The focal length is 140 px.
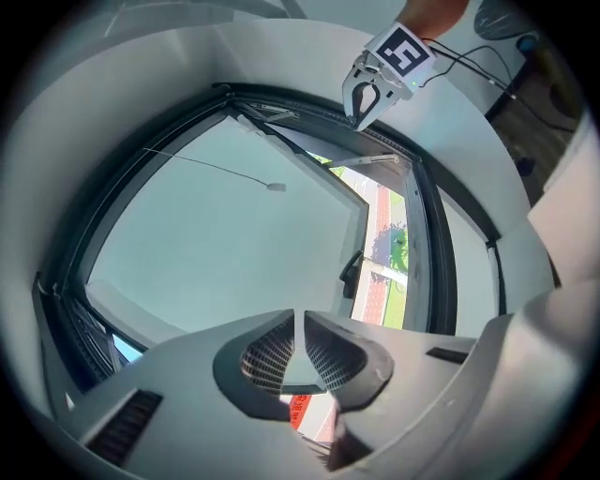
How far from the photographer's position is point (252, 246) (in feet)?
1.273

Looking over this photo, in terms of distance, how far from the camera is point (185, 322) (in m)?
0.256

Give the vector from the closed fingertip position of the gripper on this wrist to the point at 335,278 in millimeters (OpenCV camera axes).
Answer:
(114, 92, 382)

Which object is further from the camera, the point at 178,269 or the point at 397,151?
the point at 397,151

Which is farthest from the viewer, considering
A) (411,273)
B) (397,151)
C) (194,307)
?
(397,151)

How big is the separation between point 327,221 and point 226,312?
0.450 metres

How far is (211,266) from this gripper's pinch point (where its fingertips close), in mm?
318

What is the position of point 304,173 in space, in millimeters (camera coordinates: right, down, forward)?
(13, -264, 548)

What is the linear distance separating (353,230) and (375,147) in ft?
1.121

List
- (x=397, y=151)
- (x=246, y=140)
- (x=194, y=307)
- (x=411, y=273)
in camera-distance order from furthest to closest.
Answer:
(x=246, y=140) > (x=397, y=151) > (x=411, y=273) > (x=194, y=307)

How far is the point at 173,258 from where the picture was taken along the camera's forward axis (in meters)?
0.281

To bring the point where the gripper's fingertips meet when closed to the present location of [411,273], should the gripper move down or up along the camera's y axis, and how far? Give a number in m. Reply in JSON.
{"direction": "down", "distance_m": 0.040}

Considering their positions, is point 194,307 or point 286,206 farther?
point 286,206

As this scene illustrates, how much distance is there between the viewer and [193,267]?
30.1cm

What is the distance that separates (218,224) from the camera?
0.356 meters

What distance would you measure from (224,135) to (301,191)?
368 mm

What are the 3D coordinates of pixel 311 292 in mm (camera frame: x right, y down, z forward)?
(34, 171, 437)

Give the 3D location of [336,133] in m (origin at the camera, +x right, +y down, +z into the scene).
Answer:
(0.127, -0.383, 0.440)

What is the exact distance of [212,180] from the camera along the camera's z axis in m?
0.373

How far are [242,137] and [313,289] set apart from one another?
0.616 m

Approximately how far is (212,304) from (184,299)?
71 millimetres

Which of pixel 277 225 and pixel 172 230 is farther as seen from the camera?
pixel 277 225

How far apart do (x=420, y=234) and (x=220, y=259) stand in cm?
53.6

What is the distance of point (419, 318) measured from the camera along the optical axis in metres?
0.228

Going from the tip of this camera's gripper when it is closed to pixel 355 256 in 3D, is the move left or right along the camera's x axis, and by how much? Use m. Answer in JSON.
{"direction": "right", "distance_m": 0.184}

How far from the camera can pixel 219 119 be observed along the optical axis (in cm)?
42.0

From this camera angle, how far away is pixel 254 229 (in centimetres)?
40.2
